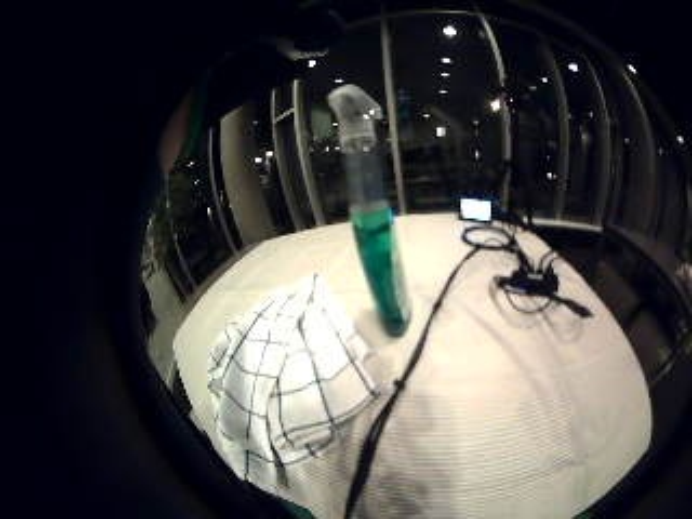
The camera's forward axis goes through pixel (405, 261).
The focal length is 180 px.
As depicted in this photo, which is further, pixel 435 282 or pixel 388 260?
pixel 435 282

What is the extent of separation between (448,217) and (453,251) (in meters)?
0.256

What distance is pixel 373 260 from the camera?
160 millimetres

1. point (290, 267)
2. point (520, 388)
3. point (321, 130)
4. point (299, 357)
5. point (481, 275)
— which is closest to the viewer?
point (520, 388)

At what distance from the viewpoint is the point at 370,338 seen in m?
0.221

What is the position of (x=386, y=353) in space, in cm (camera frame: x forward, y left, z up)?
(19.8, 2.4, -11.3)

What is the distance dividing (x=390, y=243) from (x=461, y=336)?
0.149 metres

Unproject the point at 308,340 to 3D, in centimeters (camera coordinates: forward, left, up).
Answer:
(21.3, 14.0, -11.3)

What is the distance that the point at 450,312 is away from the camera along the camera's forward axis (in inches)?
9.78

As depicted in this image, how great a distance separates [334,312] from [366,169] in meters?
0.225

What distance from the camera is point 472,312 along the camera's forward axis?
240 mm

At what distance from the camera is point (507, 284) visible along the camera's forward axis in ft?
0.884

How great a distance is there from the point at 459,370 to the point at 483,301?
0.402 ft

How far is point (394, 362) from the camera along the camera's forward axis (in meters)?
0.186

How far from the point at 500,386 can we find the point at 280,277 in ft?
1.701

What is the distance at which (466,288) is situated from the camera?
0.288 meters

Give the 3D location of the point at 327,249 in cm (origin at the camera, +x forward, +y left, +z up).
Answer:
(51.1, 23.9, 3.6)

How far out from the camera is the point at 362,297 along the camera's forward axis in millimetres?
302

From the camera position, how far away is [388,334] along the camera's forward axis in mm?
225

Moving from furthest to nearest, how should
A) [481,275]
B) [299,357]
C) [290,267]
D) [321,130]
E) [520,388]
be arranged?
[321,130]
[290,267]
[481,275]
[299,357]
[520,388]

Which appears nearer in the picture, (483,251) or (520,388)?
(520,388)

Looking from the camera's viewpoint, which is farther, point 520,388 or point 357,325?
point 357,325

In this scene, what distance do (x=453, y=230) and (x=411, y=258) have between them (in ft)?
0.605
